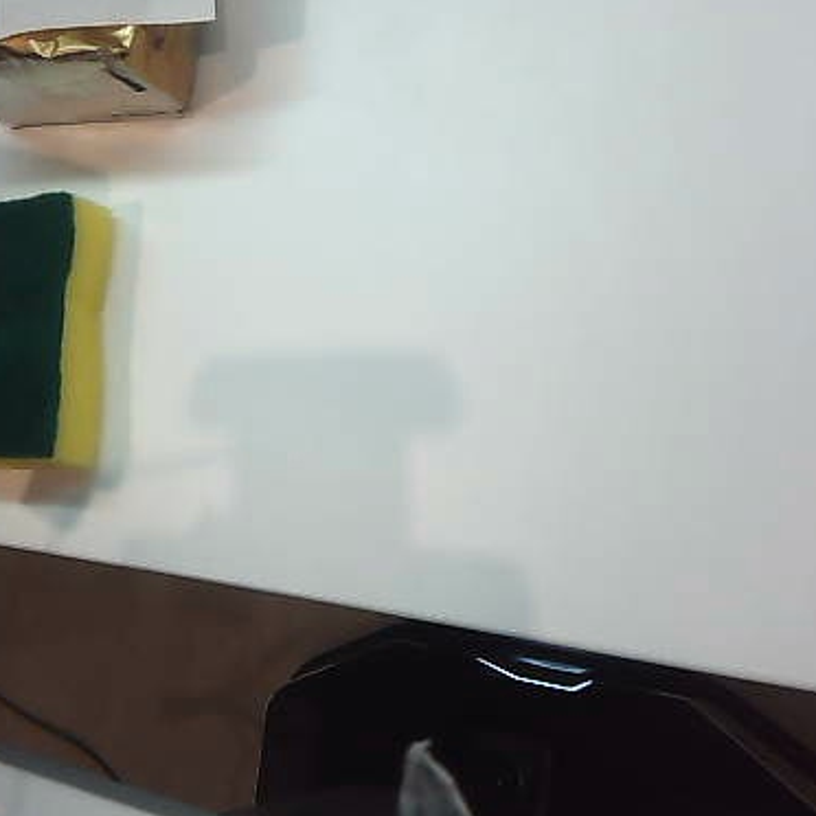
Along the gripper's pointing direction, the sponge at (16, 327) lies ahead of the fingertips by 27.2 centimetres.
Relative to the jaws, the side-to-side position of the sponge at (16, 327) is 9.2 centimetres to the left.
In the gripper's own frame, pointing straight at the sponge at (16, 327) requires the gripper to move down.
